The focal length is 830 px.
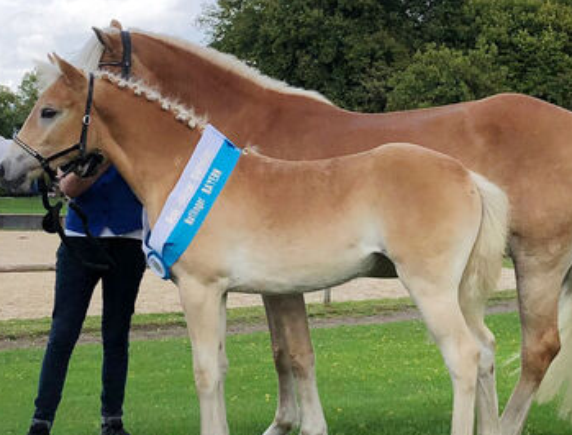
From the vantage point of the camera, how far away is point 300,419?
5.28 metres

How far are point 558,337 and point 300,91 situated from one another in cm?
220

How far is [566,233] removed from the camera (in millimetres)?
5201

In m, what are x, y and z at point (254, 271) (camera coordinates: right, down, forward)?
(-0.16, 0.28, 4.24)

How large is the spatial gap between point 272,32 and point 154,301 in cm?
2313

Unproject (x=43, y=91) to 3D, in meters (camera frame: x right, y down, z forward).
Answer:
(-1.33, -0.69, 4.50)

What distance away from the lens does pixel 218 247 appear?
4254 millimetres

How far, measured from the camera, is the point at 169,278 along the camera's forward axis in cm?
449

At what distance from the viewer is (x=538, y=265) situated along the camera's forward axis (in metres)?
5.22

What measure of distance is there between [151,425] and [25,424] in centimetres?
167

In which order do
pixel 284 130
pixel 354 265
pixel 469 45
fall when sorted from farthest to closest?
1. pixel 469 45
2. pixel 284 130
3. pixel 354 265

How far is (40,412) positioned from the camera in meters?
5.53

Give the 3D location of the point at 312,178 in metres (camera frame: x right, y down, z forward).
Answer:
(0.13, -0.20, 4.32)

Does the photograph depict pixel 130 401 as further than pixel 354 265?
Yes

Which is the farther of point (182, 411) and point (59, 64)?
point (182, 411)

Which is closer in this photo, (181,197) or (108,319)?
(181,197)

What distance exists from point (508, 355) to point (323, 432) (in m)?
7.25

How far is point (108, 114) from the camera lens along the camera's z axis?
4.48 metres

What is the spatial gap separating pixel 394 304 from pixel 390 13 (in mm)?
24692

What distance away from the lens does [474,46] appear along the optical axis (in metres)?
41.7

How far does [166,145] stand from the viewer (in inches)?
178

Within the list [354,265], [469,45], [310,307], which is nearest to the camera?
[354,265]

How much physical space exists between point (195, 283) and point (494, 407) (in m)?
1.87
